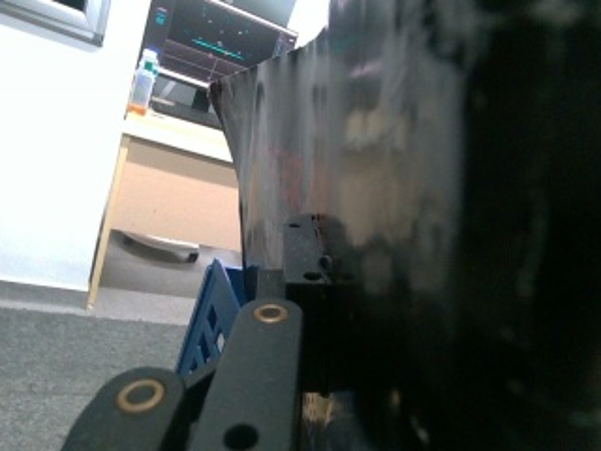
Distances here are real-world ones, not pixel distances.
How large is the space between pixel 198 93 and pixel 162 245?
2.639 feet

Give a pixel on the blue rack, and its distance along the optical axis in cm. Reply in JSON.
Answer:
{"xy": [213, 311], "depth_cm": 22.4}

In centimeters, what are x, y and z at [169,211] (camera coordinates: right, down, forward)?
(-48.9, -5.3, 150.4)

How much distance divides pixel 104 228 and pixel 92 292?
0.874ft

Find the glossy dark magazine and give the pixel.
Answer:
[447, 217]

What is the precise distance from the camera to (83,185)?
1.33 metres

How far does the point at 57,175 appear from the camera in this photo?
4.229 ft

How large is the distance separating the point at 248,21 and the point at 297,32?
0.22 metres

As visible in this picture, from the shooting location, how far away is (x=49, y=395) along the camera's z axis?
1.10 m

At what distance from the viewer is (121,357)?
1.34 metres

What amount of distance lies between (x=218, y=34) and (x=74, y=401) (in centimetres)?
145.5

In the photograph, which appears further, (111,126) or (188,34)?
(188,34)

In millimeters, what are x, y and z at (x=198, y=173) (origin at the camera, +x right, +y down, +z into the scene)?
(-377, -190, 1483)

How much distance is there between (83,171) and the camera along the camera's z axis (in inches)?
51.73

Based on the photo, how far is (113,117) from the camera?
1.28 meters

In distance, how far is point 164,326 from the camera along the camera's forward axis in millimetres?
1583

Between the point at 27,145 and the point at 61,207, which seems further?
the point at 61,207

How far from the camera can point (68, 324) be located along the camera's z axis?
1376mm

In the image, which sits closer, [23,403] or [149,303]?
[23,403]
